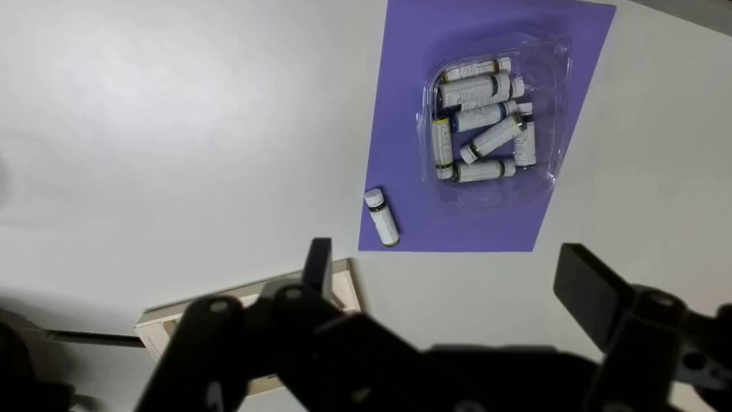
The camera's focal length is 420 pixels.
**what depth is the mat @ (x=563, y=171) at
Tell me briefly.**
Close to 55.7 centimeters.

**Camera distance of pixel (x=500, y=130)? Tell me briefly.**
Maybe 48.1 centimeters.

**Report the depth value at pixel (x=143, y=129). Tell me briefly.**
Depth: 45.2 centimeters.

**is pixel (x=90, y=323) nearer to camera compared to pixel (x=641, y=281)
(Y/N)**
Y.

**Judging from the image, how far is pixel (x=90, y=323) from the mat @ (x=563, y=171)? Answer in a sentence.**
I get 65.8 centimeters.

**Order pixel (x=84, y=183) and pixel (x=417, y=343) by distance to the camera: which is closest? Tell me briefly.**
Pixel (x=84, y=183), I think.

